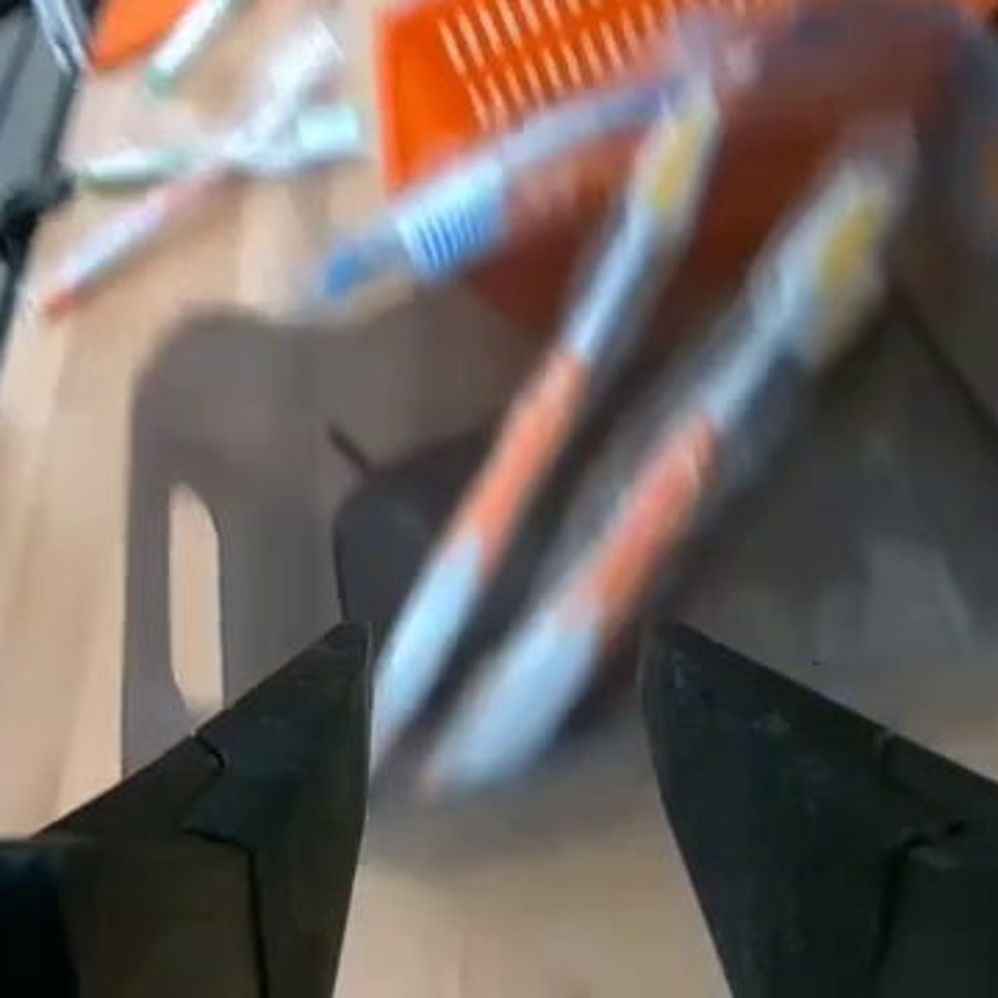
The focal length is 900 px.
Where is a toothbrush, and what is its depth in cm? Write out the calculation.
Pixel: (816, 289)
Edges: (436, 795), (906, 169)
Size in pixels = sqrt((906 - 436)^2 + (795 - 169)^2) = 783 px
True size ≈ 17.8 cm
Depth = focal length * true size / size in pixels = 900 * 17.8 / 783 = 20.5 cm
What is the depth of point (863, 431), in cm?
21.9
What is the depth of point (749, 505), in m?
0.222
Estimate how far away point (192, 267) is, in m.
0.386
